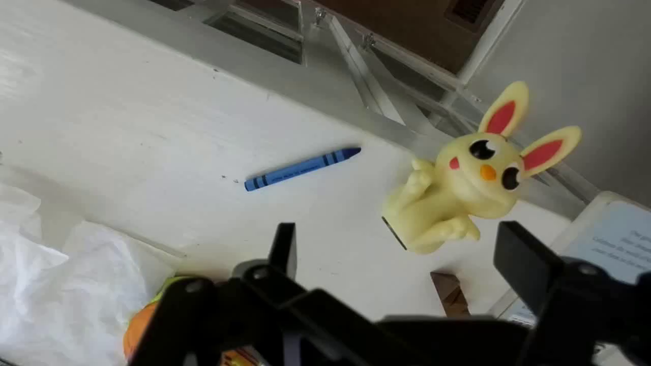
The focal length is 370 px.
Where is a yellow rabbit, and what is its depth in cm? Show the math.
Position in the image: (460, 175)
Opposite edges: (450, 142), (511, 210)
Span in the image = √((511 - 450)² + (210 - 142)²) = 91 px
Real span ≈ 5.8 cm
Distance from the camera = focal length × real span / span in the image = 370 × 5.8 / 91 = 23.6 cm
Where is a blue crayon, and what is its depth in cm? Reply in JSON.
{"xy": [302, 169], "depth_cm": 26.4}
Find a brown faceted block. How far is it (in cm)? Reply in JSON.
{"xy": [450, 294], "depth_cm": 33.3}
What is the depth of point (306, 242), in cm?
30.6
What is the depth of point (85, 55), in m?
0.218
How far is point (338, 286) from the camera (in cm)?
33.7
